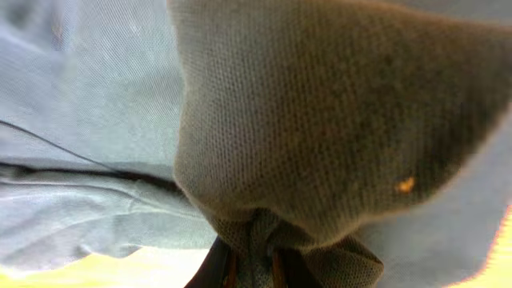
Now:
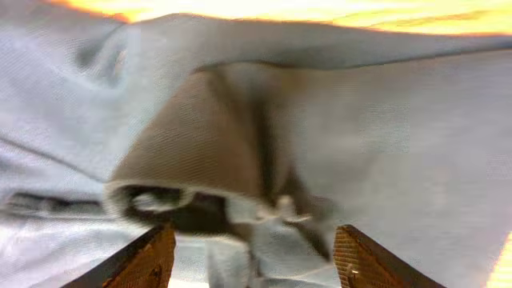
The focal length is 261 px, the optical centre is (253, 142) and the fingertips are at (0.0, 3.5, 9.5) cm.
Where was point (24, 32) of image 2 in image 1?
out of view
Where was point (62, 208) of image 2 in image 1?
[28, 174]
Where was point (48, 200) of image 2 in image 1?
[15, 167]
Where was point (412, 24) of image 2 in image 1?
out of view
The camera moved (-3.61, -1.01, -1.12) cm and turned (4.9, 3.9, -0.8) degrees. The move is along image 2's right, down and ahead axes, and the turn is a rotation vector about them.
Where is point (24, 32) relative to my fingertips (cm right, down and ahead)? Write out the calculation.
Match in image 1: out of view, so can't triangulate
Depth ~ 13.7 cm
Right of the camera ~ -12.2 cm
Down from the camera ~ -5.9 cm
Offset = (right, down, depth) - fingertips = (-12.2, -5.9, 13.7) - (0.0, 3.5, 9.5) = (-12.2, -9.4, 4.2) cm
Between the fingers? no
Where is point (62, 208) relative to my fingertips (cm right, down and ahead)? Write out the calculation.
Match in image 1: (28, 174)
Lens distortion: small
Without the rotation = (28, 174) rotated by (-4.9, -3.9, 0.8) degrees = (-9, 196)
Disparity in x = -9 - 62 = -71 px
Pixels from centre = -9 - 253 = -262 px
Depth = (focal length * move right - pixels from centre * move ahead) / disparity = (261 * (-3.61) - (-262) * (-1.12)) / (-71) = (-942.21 - 293.44) / (-71) = -1235.65 / (-71) = 17.4 cm
Right of the camera ~ -12.9 cm
Down from the camera ~ 4.5 cm
Offset = (right, down, depth) - fingertips = (-12.9, 4.5, 17.4) - (0.0, 3.5, 9.5) = (-12.9, 1.0, 7.9) cm
Between the fingers? no
